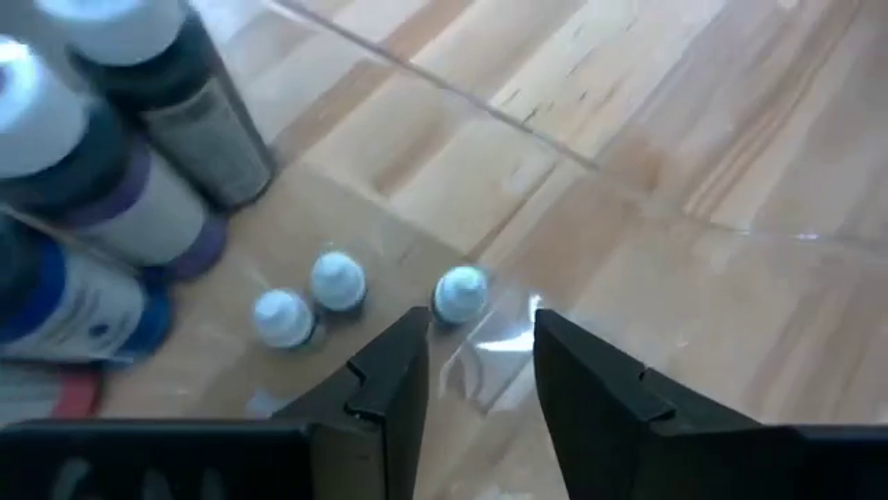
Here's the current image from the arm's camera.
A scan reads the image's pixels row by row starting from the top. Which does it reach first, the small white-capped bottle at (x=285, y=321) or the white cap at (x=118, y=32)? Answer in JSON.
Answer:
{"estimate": "the white cap"}
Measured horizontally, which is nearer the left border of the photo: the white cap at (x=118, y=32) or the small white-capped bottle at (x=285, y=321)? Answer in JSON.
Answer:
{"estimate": "the white cap"}
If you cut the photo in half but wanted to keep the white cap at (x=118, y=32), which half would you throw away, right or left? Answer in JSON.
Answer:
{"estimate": "right"}
